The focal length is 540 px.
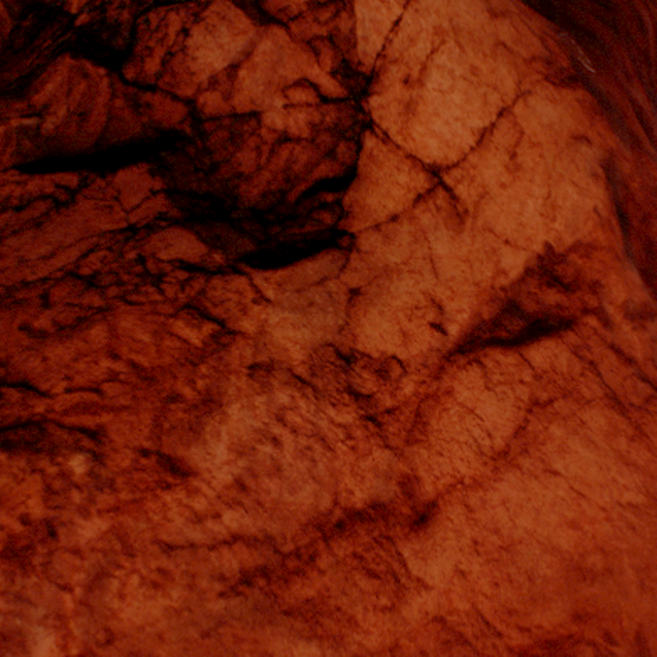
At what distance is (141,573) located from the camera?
505 centimetres

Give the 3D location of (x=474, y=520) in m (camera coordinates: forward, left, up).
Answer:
(5.94, -1.73, -2.26)

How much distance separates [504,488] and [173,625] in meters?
3.88

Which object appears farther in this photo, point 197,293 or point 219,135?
point 219,135

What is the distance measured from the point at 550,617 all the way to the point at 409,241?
5220 mm

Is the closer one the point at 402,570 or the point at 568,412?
the point at 402,570

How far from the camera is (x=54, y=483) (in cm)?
522

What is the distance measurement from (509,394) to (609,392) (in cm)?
176

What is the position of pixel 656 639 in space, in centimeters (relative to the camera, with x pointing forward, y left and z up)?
(648, -448, -425)

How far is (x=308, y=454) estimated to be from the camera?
5724mm

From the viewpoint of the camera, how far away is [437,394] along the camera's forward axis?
6308mm

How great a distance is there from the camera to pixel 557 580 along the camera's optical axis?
20.1 feet

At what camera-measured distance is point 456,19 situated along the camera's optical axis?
27.5ft

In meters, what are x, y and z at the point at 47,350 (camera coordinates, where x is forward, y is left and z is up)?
(5.92, 2.87, -0.28)

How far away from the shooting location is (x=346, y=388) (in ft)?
20.0

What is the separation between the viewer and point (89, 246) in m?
7.22

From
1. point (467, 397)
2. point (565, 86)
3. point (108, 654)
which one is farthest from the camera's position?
point (565, 86)

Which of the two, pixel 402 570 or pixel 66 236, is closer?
pixel 402 570

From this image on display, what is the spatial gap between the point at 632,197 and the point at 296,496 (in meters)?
7.14

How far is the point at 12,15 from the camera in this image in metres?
10.5

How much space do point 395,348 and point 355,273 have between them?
3.98 feet

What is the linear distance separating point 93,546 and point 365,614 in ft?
9.17

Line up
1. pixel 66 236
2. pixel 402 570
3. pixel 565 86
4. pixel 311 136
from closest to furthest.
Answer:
pixel 402 570 < pixel 66 236 < pixel 311 136 < pixel 565 86
